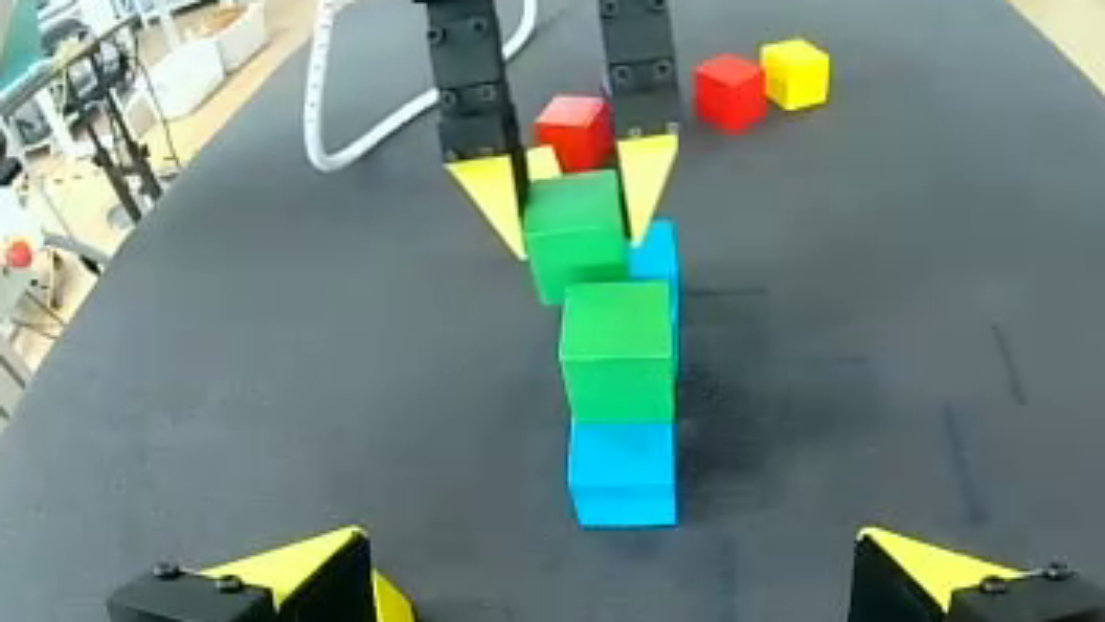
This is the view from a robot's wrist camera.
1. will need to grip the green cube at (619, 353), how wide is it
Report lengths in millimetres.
30 millimetres
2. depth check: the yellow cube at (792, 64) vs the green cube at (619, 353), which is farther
the yellow cube
